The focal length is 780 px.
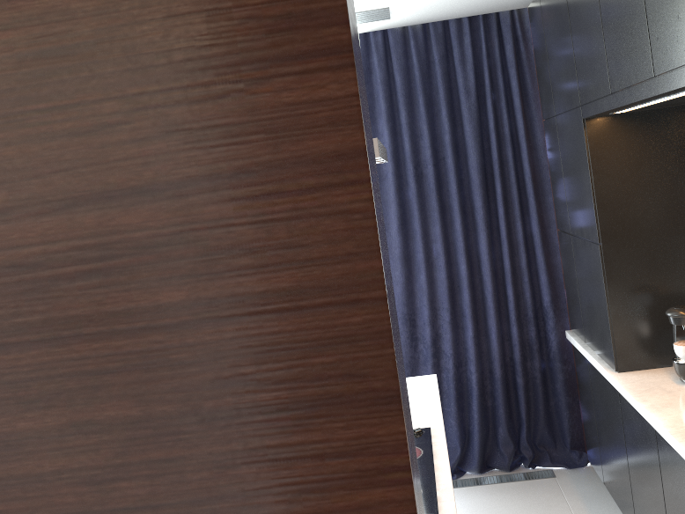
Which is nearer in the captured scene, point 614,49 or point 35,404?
point 35,404

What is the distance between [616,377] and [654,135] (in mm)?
1038

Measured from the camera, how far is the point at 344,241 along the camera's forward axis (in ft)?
1.46

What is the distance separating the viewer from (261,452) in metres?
0.46

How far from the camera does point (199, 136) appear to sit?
1.46 ft

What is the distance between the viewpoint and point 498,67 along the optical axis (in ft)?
13.9

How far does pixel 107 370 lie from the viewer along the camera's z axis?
0.47 metres

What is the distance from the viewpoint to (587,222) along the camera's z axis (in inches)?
138

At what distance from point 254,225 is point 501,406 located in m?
4.16

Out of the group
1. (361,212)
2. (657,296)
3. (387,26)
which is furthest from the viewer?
(387,26)

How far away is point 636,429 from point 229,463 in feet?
10.0

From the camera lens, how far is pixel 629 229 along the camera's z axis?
3.32 meters

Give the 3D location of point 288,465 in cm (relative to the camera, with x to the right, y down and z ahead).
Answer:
(-3, 12, 46)

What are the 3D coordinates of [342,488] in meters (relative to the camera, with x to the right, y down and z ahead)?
(0.00, 0.13, 0.46)

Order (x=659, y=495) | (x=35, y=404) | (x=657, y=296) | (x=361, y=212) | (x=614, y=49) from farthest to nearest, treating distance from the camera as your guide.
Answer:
(x=657, y=296) > (x=659, y=495) > (x=614, y=49) > (x=35, y=404) > (x=361, y=212)

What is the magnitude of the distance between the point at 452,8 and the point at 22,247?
3772mm

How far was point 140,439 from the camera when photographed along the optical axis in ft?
1.54

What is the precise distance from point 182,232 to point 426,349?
4075 millimetres

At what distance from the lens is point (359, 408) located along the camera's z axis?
456 mm

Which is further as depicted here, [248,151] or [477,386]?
[477,386]

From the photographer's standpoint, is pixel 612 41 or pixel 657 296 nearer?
pixel 612 41

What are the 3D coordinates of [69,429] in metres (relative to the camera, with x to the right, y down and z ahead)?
(-0.16, 0.10, 0.47)

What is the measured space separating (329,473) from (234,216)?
16cm
